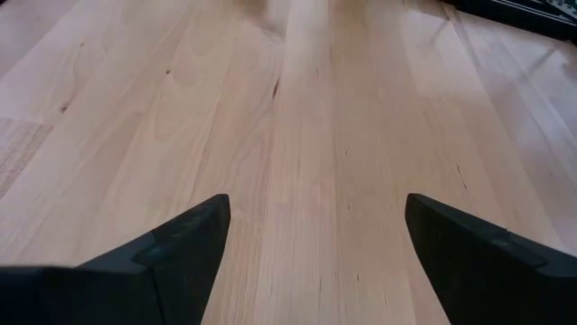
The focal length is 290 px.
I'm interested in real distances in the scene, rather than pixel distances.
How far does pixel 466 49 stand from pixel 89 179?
1.443 ft

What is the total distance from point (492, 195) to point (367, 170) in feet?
0.365

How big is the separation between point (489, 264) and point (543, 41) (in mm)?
581

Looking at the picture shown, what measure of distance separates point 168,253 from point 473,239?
0.238 feet

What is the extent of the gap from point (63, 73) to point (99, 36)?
51 millimetres

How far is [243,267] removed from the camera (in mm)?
164

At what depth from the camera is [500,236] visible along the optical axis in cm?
7.0

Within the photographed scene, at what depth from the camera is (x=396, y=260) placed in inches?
7.41

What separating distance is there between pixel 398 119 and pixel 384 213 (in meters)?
0.103

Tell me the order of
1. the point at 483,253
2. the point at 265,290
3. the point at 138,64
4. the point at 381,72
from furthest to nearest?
1. the point at 381,72
2. the point at 138,64
3. the point at 265,290
4. the point at 483,253

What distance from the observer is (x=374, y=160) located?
0.765 feet

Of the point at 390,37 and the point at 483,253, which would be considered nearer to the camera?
the point at 483,253

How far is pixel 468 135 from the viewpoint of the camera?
28.1cm

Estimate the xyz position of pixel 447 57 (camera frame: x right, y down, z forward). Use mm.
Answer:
(195, -129, 359)

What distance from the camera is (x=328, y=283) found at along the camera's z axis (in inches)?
6.68

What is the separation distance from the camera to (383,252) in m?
0.190

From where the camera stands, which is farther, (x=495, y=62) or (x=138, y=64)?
(x=495, y=62)

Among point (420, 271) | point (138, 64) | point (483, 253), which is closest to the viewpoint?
point (483, 253)

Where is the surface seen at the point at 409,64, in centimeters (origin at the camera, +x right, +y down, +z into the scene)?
(13.5, -10.9, 32.9)

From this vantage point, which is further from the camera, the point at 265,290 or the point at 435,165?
the point at 435,165

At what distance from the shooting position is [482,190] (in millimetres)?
242

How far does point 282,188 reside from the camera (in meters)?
0.199

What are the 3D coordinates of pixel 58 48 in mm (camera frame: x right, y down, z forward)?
(-177, -88, 225)
